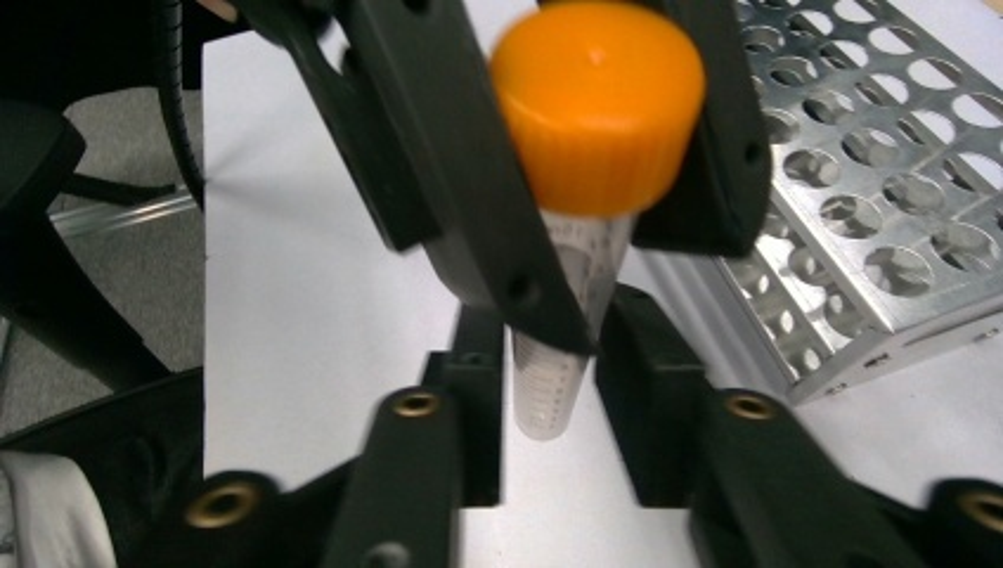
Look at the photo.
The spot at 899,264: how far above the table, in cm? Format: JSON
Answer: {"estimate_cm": 7.2}
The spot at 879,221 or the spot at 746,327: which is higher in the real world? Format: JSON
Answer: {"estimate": "spot at 879,221"}
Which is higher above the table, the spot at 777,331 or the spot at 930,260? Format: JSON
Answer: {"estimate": "spot at 930,260"}
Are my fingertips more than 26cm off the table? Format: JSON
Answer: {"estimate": false}
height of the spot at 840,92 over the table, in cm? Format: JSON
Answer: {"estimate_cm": 7.4}
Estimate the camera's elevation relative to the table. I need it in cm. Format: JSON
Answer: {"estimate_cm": 22.4}
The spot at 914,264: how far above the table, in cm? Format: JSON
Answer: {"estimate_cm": 7.3}
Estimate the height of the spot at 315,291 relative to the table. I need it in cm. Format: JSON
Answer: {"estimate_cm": 0.0}
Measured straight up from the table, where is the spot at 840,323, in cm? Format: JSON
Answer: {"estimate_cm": 5.1}
